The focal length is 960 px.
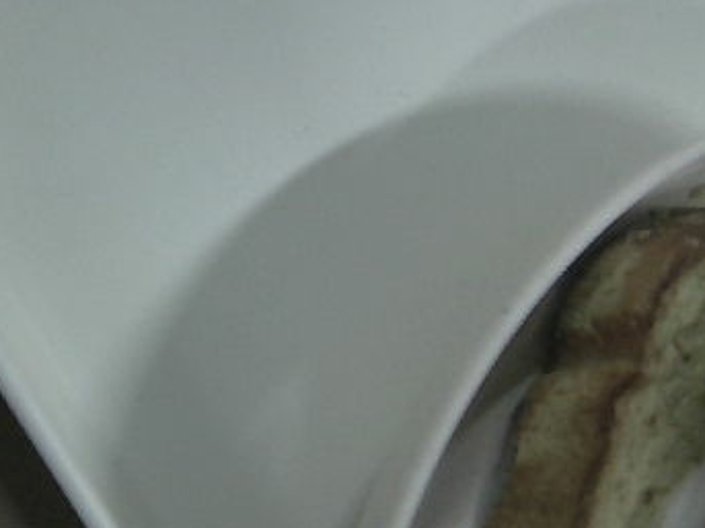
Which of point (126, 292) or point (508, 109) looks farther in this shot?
point (508, 109)

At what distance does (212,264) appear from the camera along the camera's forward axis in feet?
0.510

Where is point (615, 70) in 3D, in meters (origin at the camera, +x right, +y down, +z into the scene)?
(0.052, -0.039, 0.196)

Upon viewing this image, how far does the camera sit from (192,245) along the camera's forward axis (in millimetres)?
154

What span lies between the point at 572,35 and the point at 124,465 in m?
0.117

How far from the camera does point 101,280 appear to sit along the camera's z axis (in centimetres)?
14.7

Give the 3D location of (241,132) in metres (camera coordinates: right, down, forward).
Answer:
(-0.018, -0.022, 0.157)

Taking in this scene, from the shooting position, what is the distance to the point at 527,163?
186 millimetres

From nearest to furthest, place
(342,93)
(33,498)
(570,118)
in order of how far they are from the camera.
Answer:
(33,498)
(342,93)
(570,118)

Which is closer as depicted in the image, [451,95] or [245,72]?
[245,72]

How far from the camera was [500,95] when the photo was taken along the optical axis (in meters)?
0.182

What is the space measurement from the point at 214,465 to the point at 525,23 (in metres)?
0.100

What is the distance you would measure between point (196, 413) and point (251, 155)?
0.044 metres

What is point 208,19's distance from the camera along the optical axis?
0.502 ft

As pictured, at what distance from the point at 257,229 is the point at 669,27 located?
101 millimetres

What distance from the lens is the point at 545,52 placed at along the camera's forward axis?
187mm

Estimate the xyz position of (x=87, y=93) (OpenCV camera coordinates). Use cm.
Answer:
(-4.1, -2.6, 14.4)

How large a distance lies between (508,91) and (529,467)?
0.070 meters

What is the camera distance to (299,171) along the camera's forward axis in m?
0.162

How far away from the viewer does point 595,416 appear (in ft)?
0.522

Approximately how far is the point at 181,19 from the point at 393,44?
0.040 m

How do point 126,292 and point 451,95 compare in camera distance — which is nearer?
point 126,292

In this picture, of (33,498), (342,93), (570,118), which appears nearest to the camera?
(33,498)
